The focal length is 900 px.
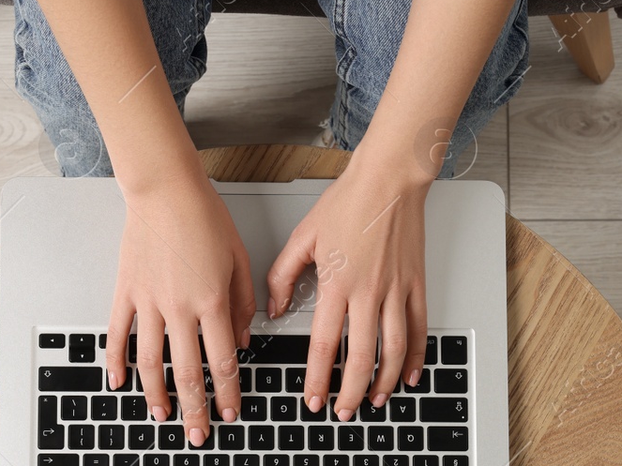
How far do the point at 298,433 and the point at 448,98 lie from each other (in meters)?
0.28

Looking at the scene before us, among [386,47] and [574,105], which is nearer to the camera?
[386,47]

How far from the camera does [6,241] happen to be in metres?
0.70

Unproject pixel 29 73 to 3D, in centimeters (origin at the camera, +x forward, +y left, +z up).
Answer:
(82, 25, 14)

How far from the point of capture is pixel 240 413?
691mm

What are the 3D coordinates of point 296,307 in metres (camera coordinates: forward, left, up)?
(0.71, 0.01, -0.06)

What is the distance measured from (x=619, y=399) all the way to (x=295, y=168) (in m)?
0.33

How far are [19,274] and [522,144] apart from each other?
789 mm

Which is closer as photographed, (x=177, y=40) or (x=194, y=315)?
(x=194, y=315)

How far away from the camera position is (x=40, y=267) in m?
0.70

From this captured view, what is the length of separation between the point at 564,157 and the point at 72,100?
73 centimetres

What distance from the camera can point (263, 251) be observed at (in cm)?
73

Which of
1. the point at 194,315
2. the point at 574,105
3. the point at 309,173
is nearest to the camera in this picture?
the point at 194,315

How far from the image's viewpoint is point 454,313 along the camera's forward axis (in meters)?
0.72

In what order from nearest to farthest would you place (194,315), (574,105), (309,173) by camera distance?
1. (194,315)
2. (309,173)
3. (574,105)

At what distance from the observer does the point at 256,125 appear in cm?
126

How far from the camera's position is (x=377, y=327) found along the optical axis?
691 mm

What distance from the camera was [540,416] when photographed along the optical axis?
0.74 meters

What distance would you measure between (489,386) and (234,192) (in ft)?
0.84

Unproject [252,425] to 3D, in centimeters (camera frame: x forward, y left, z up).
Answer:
(69, 5, -15)

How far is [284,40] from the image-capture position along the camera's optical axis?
4.23ft

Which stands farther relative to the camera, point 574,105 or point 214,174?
point 574,105

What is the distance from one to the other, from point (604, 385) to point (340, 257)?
0.82 feet
